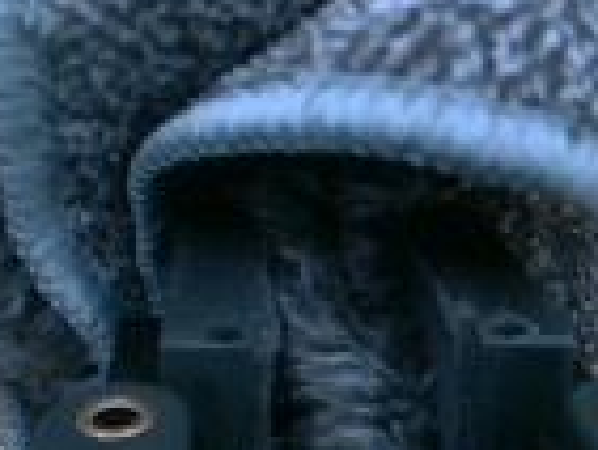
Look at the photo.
Not the pixel distance, the real one: how far is the spot at pixel (413, 239) from the spot at pixel (112, 10) in metres?
=> 0.036 metres
The spot at pixel (192, 239) and the spot at pixel (494, 87): distance in metres?
=> 0.031 metres
What's the camera depth reading for the grey microfibre cloth at (349, 10) in metres?
=> 0.084 metres
Estimate the distance between the camera and the spot at pixel (354, 409). In metres, please.
=> 0.086 metres
